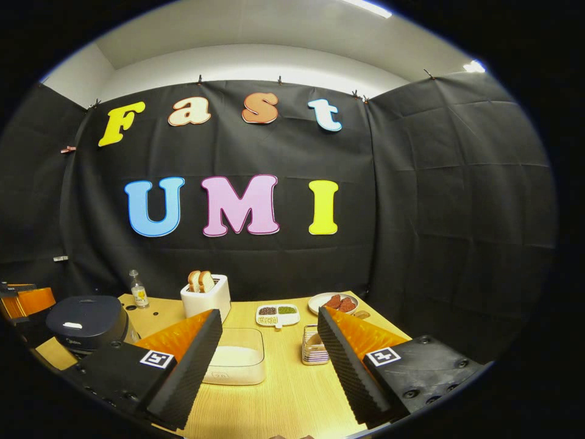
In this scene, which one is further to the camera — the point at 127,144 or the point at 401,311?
the point at 401,311

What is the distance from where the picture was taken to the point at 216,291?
555 millimetres

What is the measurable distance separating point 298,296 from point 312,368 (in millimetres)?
596

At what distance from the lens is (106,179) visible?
0.623 m

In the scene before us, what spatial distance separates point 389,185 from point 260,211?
801 mm

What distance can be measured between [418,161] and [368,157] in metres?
0.342

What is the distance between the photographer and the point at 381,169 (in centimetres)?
112.9

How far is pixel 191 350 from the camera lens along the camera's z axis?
2.66 inches

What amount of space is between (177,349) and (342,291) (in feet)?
3.587

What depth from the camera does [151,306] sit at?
59.0 centimetres

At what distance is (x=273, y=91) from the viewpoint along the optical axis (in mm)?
962

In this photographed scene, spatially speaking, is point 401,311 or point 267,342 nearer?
point 267,342

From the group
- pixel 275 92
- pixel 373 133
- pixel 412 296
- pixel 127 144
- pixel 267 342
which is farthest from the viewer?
pixel 373 133

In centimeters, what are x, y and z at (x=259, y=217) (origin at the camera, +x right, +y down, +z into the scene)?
(-15.4, -0.8, 89.8)

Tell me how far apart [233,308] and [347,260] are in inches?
26.16

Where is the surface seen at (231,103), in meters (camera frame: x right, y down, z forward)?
(-0.314, -0.738, 0.861)

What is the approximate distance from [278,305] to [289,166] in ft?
2.441

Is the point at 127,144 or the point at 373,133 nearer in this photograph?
the point at 127,144

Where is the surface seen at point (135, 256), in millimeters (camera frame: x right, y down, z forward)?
(-759, 207, 705)

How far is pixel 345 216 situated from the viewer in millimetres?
1048

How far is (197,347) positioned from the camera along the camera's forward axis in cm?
7.2

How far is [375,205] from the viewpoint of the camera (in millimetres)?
1127

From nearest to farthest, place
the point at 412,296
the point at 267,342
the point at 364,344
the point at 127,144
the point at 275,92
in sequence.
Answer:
the point at 364,344 < the point at 267,342 < the point at 127,144 < the point at 412,296 < the point at 275,92
